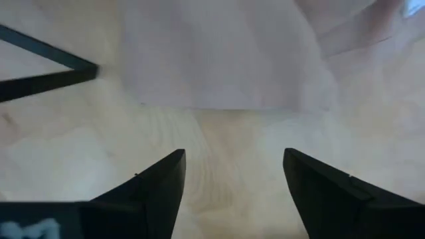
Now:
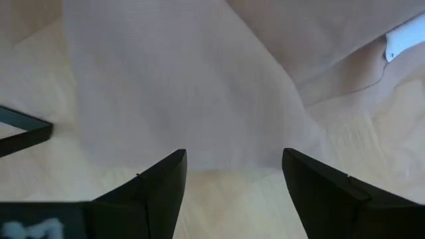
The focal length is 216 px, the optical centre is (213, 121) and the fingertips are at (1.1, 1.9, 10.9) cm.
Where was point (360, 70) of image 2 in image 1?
[378, 24]
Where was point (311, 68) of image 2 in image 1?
[333, 18]
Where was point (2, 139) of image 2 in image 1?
[52, 74]
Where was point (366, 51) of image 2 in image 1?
[386, 4]
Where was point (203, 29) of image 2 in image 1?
out of view
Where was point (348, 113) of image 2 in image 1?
[364, 63]
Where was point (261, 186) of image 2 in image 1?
[280, 128]
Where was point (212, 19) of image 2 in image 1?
out of view
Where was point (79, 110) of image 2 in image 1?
[121, 53]
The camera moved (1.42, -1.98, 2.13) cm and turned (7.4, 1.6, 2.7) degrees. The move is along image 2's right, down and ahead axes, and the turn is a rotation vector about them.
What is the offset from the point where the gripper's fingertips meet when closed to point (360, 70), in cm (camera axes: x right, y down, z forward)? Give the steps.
In image 1: (378, 24)
Lens distortion: small, but the point shifts too little to triangulate reliably
Depth ~ 12.6 cm
Right of the camera = (x - centre x) * depth / focal length = (360 - 213) * 12.6 / 216 = 8.6 cm
Down from the camera = (y - centre y) * depth / focal length = (70 - 121) * 12.6 / 216 = -3.0 cm
Offset = (right, down, depth) - fingertips = (8.6, -3.0, 12.6) - (1.1, 1.9, 10.9) = (7.5, -4.9, 1.7) cm
Is that point where the fingertips would close? no
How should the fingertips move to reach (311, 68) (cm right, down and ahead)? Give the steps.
In image 1: (333, 18)
Lens distortion: small
With the camera's turn undone = (333, 18) rotated by (-7.4, -1.6, -2.7) degrees = (315, 47)
Disparity in y = 47 - 68 = -21 px
Pixels from centre = 47 - 121 = -74 px
Depth = (focal length * move down - pixels from centre * move ahead) / disparity = (216 * (-1.98) - (-74) * 2.13) / (-21) = (-427.68 - (-157.62)) / (-21) = -270.06 / (-21) = 12.9 cm
Right of the camera = (x - centre x) * depth / focal length = (311 - 213) * 12.9 / 216 = 5.9 cm
Down from the camera = (y - centre y) * depth / focal length = (68 - 121) * 12.9 / 216 = -3.2 cm
Offset = (right, down, depth) - fingertips = (5.9, -3.2, 12.9) - (1.1, 1.9, 10.9) = (4.8, -5.1, 2.0) cm
Is that point where the fingertips would close? no
